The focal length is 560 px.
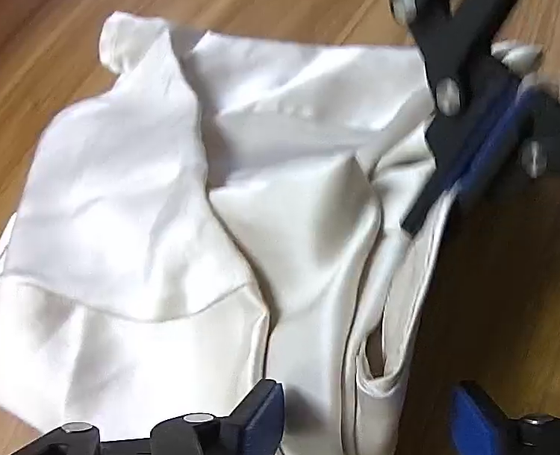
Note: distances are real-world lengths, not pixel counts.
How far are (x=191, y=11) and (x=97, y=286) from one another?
0.28 meters

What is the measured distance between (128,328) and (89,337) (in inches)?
0.80

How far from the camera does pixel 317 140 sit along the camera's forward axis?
26.6cm

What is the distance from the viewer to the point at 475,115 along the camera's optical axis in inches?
4.97

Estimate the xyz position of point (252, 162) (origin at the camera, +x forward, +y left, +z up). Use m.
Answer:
(0.257, 0.013, 0.030)

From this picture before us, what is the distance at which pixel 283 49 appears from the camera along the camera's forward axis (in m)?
0.33

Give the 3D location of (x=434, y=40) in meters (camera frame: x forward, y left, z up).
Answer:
(0.125, -0.035, 0.045)

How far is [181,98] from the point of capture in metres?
0.29

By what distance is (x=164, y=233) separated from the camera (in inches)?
9.50

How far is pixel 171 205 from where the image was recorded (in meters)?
0.25

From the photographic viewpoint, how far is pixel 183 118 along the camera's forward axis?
28.1 centimetres

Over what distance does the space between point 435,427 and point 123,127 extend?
221mm

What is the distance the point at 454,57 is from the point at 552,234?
0.14 m

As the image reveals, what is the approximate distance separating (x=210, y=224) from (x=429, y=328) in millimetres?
100

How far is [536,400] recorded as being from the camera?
0.637ft

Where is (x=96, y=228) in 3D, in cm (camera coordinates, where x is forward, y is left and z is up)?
(27.0, 9.1, 0.1)

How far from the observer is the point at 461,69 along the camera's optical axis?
0.399 feet
